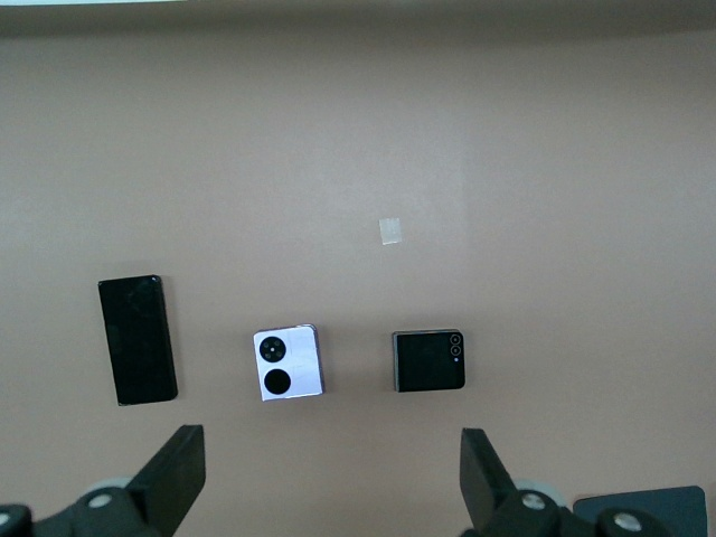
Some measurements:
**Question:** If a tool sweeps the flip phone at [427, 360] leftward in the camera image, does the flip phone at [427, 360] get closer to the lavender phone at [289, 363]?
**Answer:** Yes

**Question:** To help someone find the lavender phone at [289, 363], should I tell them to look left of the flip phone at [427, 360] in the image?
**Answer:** Yes

